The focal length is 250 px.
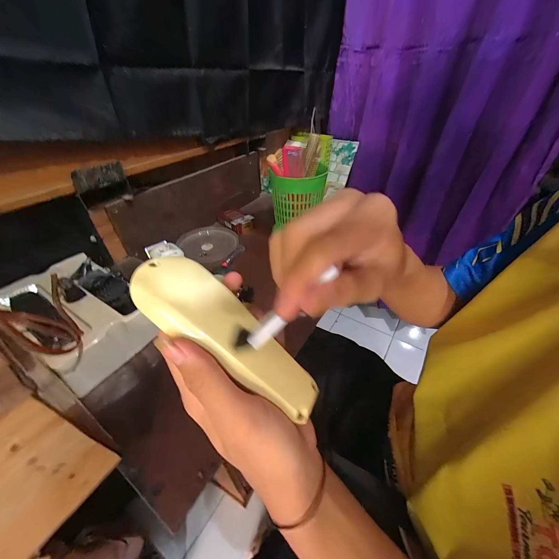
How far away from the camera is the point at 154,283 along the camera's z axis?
14.8 cm

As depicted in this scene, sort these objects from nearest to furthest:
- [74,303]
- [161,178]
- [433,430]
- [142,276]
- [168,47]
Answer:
[142,276], [433,430], [74,303], [161,178], [168,47]

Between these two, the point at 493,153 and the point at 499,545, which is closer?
the point at 499,545

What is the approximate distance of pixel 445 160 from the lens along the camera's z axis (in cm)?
83.3

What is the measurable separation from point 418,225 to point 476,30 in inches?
21.70

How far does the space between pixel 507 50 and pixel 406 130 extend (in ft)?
0.919

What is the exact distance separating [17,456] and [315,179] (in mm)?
478

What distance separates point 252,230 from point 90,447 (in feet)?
1.644

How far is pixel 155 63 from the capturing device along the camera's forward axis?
0.652 meters

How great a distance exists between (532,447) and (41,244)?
0.629 meters

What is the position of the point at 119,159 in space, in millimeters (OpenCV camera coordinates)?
(-261, -195, 400)

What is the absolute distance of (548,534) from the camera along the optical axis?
151 mm

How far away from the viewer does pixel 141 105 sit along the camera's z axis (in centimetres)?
38.7

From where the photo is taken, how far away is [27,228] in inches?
14.88

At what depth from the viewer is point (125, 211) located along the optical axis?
44.0cm

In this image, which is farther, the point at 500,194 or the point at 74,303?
the point at 500,194

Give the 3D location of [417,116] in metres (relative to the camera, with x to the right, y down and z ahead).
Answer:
(0.464, -0.550, 0.827)

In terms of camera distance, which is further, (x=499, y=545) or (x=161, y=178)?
(x=161, y=178)

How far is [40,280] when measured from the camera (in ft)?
1.298

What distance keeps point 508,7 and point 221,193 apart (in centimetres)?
81.9

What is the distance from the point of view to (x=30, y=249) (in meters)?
0.388

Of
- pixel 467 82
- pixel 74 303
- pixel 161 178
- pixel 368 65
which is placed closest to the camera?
pixel 74 303

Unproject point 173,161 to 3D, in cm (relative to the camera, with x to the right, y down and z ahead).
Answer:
(-20.4, -22.6, 47.2)
